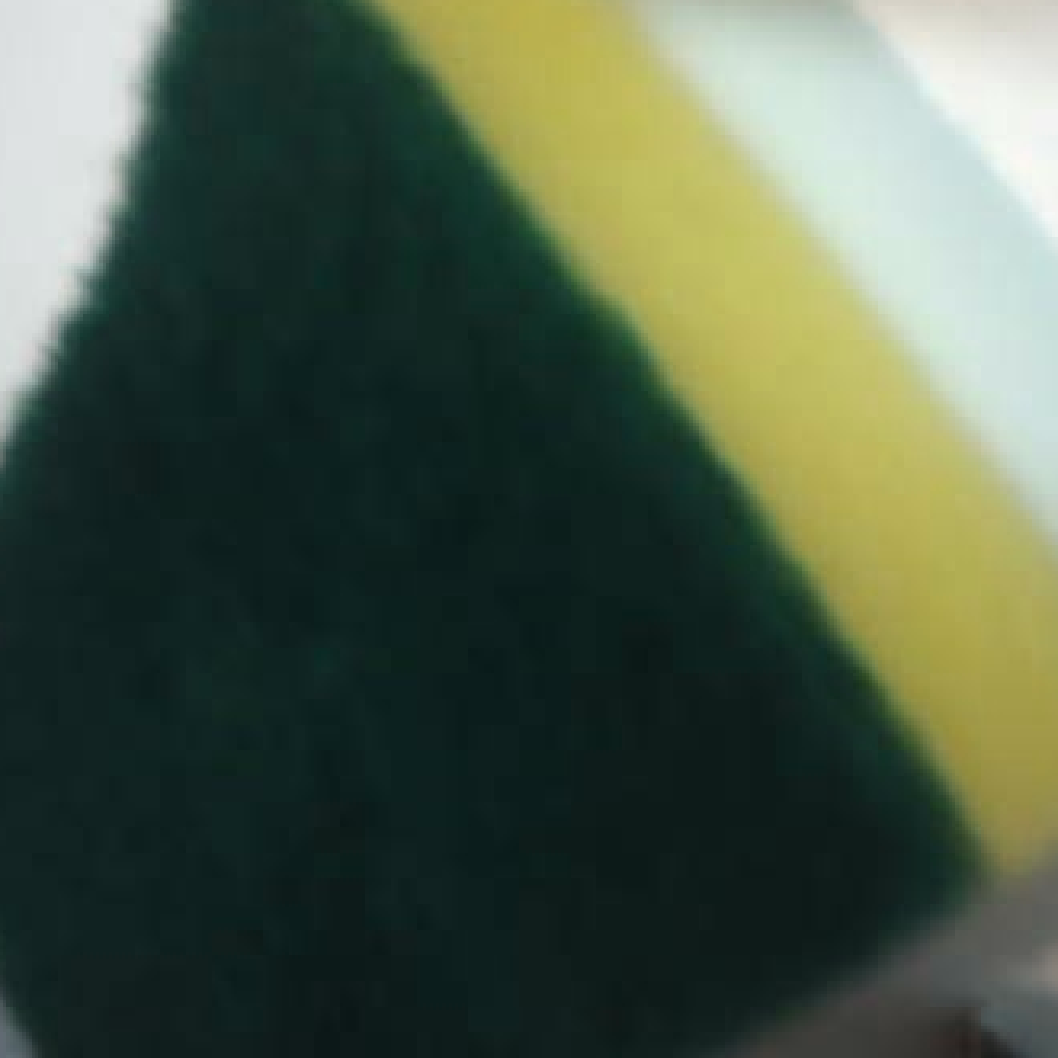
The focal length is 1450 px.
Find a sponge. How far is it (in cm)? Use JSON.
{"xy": [482, 639], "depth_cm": 8.7}
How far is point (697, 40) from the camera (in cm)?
10.0
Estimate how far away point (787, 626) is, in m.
0.07
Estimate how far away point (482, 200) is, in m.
0.08
